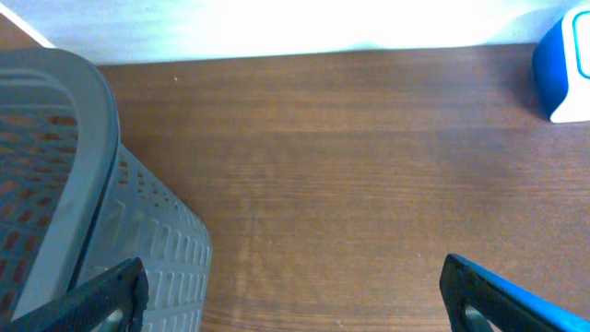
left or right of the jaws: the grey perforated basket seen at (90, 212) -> Left
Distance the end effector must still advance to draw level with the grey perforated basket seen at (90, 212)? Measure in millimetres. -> 45 millimetres
